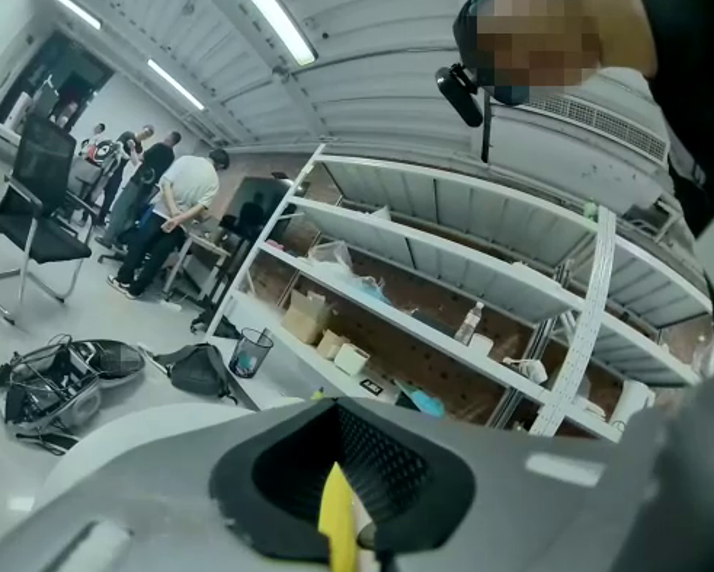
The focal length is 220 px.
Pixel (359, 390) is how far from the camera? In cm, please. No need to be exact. 99cm
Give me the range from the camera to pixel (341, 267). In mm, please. 1330mm
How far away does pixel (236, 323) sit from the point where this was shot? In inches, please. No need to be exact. 81in
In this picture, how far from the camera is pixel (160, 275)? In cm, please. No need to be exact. 198cm
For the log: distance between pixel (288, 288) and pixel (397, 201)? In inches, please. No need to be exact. 49in
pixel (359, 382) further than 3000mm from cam no
